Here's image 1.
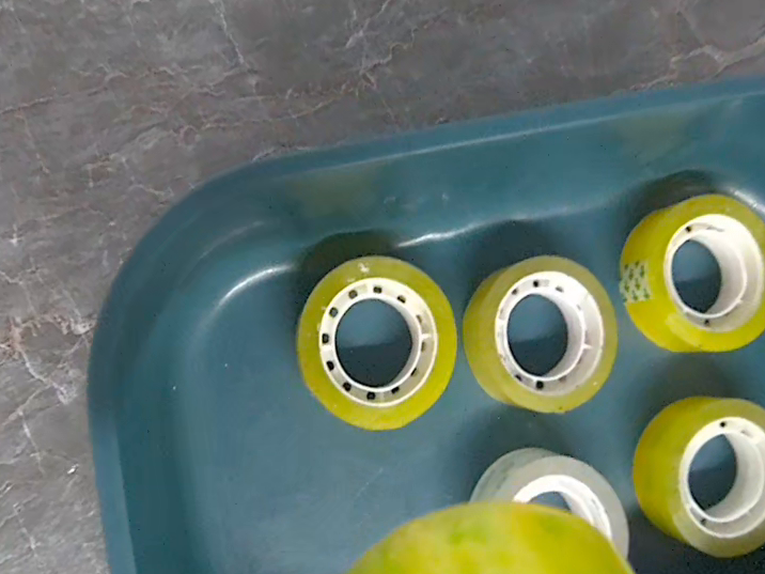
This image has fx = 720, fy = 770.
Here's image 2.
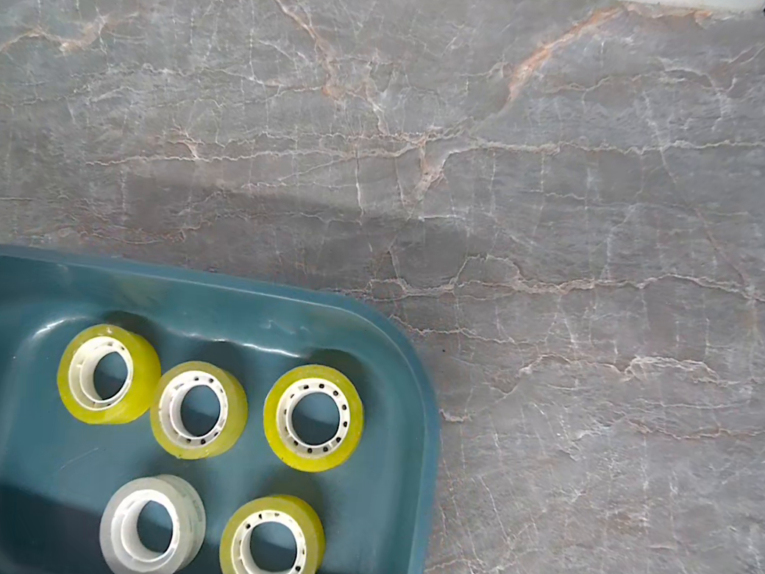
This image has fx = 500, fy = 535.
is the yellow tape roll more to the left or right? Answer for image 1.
right
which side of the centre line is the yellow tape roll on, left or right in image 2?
left
